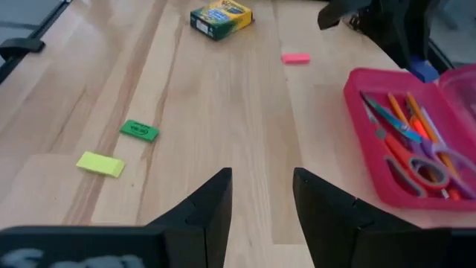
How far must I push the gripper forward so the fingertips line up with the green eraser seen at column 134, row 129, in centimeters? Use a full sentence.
To be level with the green eraser seen at column 134, row 129, the gripper must still advance 19.4 centimeters.
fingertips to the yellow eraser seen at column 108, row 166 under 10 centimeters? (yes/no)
no
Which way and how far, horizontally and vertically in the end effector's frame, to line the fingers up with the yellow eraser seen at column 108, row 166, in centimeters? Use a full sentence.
The alignment correction needed for the yellow eraser seen at column 108, row 166 in the gripper frame is 15.9 centimeters to the left and 7.2 centimeters down.
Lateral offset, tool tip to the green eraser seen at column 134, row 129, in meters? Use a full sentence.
To line the gripper up with the green eraser seen at column 134, row 129, it needs to move 0.143 meters to the left.
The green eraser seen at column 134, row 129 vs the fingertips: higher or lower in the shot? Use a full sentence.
In the shot, the green eraser seen at column 134, row 129 appears higher than the fingertips.
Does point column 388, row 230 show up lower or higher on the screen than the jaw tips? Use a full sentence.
Point column 388, row 230 is lower in the picture.
